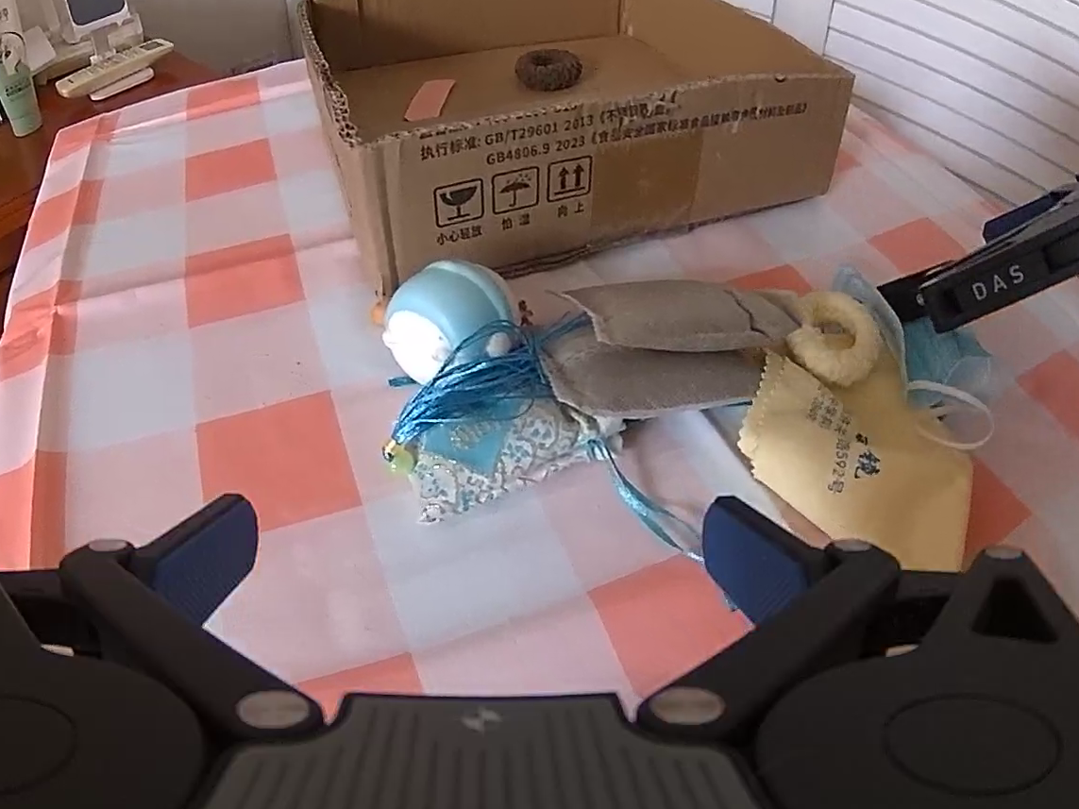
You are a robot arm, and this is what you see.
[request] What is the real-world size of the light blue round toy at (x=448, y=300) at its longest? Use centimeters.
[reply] 4.6 cm
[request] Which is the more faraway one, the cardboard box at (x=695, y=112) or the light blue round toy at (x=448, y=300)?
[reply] the cardboard box
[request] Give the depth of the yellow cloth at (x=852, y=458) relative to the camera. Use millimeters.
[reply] 205 mm
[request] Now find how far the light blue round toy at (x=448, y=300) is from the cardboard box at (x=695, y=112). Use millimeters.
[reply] 142 mm
